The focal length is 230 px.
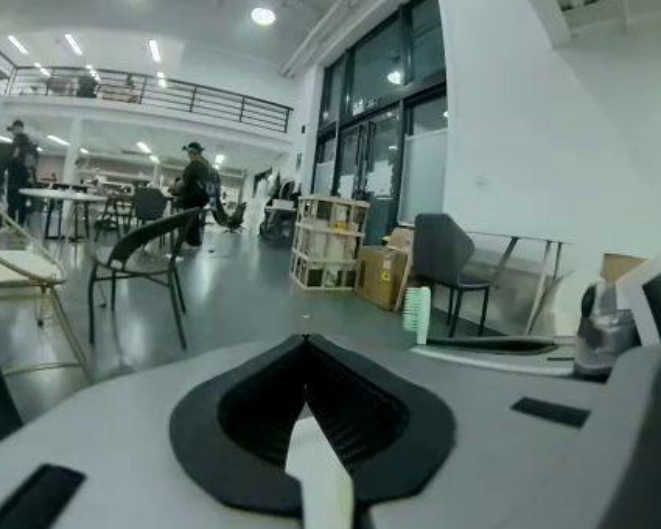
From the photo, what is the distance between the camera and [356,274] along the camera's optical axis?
7.396 ft

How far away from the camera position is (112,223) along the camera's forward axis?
277.6 centimetres

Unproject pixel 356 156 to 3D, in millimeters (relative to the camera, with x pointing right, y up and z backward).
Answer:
(475, 1793, -3649)

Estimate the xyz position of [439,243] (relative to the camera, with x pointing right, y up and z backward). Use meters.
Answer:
(0.623, 0.105, -1.296)

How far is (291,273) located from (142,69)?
20.523ft

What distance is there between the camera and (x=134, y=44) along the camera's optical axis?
284.8 cm

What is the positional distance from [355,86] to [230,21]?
3467 millimetres

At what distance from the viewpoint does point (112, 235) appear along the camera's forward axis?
2.522 m

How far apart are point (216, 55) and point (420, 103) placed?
5.089m

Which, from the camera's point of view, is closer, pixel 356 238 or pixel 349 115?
pixel 356 238

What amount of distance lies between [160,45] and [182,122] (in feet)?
7.638

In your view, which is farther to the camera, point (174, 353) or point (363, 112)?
point (363, 112)

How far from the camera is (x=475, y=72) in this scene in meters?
1.646

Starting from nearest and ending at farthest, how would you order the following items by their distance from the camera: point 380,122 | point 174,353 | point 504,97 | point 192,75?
point 174,353 < point 504,97 < point 380,122 < point 192,75

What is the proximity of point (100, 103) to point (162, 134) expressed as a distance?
157.9cm

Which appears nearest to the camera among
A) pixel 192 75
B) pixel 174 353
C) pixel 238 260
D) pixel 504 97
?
pixel 174 353

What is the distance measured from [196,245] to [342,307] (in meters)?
2.287

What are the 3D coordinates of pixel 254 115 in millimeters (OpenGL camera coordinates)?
(-1835, 3606, -4780)

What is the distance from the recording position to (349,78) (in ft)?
12.319

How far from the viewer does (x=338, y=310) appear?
182.3cm

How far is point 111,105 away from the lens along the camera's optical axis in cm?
288.6

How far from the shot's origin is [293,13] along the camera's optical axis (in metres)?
3.144

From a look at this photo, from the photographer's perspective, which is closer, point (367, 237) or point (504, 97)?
point (504, 97)
